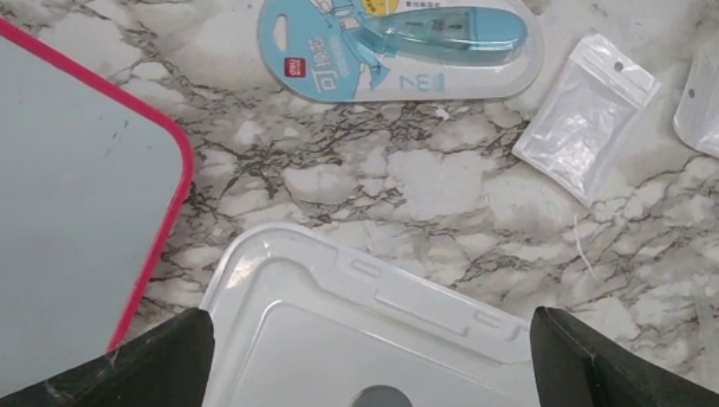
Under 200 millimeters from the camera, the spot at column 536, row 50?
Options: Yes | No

No

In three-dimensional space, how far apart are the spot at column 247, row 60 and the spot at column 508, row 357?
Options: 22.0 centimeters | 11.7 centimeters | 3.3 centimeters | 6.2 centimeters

22.0 centimeters

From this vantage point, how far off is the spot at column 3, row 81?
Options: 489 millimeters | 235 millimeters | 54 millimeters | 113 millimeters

235 millimeters

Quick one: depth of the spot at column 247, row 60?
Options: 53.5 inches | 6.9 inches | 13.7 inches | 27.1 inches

13.7 inches

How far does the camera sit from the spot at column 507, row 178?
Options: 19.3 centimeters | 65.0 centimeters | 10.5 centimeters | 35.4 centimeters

35.4 centimeters

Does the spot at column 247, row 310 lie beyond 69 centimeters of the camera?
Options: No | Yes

No

